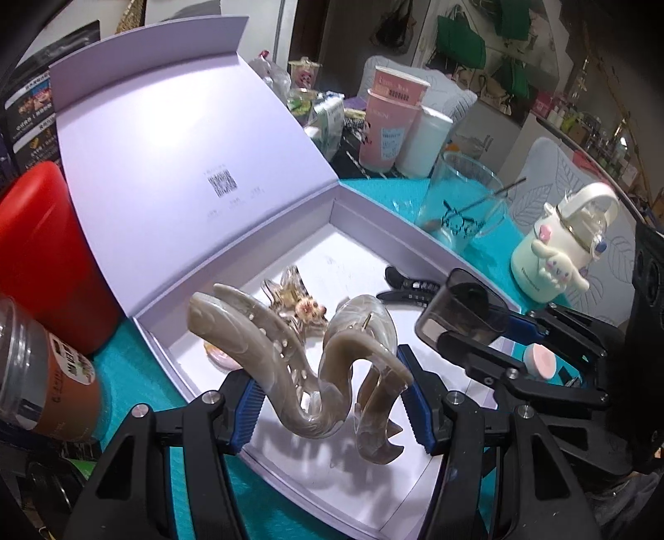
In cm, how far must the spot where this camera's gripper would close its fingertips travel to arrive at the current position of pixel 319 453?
8.8

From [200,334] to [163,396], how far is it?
12.4 cm

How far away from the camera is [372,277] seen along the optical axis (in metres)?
0.250

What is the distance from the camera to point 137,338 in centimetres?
17.1

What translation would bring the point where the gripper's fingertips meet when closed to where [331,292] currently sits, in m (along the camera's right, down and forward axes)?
(0.001, -0.025, 0.101)

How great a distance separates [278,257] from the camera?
0.789 ft

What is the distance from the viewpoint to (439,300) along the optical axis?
14.0 cm

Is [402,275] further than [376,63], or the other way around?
[376,63]

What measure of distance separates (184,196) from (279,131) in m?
0.115

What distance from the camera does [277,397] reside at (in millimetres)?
89

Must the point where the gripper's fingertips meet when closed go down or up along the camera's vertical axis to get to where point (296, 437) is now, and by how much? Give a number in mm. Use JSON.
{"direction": "down", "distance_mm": 75}

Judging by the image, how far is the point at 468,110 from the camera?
1.310ft

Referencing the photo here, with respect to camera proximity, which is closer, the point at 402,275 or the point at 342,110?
the point at 402,275

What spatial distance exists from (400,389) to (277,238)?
16.9 centimetres

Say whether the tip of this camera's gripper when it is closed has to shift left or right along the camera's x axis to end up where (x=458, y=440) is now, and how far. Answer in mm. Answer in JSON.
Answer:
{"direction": "right", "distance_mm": 36}

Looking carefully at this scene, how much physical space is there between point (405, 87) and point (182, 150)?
0.980 ft

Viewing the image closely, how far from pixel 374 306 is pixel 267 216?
0.406 feet

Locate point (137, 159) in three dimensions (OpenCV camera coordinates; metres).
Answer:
(-0.147, -0.092, 0.135)

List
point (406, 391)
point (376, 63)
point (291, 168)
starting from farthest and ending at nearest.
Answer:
point (376, 63)
point (291, 168)
point (406, 391)

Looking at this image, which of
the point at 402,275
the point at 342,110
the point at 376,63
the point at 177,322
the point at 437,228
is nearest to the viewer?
the point at 177,322

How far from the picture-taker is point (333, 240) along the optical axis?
0.271 metres

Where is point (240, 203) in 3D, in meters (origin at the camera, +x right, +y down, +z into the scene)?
(-0.069, -0.059, 0.181)

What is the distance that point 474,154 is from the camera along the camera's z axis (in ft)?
5.609

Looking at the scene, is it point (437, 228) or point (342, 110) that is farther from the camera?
point (342, 110)

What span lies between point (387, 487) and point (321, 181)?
0.269 meters

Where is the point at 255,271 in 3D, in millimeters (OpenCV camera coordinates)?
(-67, -9, 221)

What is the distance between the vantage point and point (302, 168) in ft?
0.721
